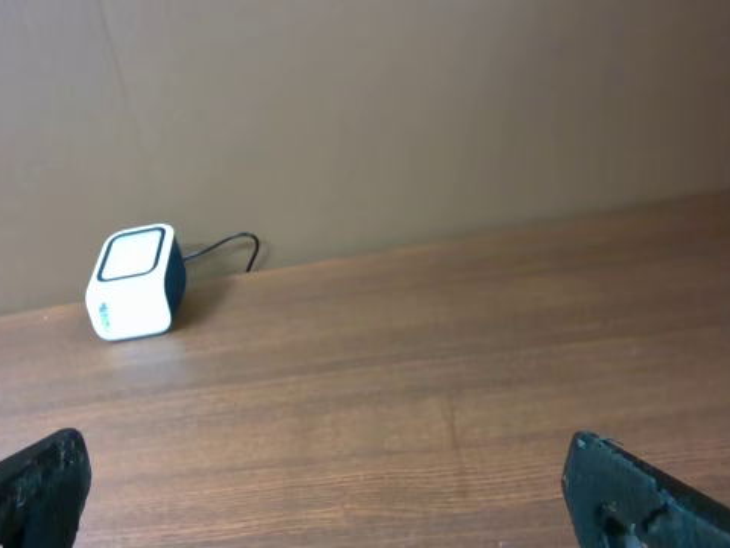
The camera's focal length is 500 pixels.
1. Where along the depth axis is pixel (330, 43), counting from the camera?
That's 53.6 centimeters.
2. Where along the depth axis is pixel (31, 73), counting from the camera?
That's 52.7 centimeters.
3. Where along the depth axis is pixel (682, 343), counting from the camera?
That's 39.5 centimeters.
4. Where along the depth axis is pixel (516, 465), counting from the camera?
That's 31.4 centimeters.
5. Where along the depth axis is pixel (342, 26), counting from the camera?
That's 53.0 centimeters.
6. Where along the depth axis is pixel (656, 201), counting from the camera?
That's 64.3 centimeters.
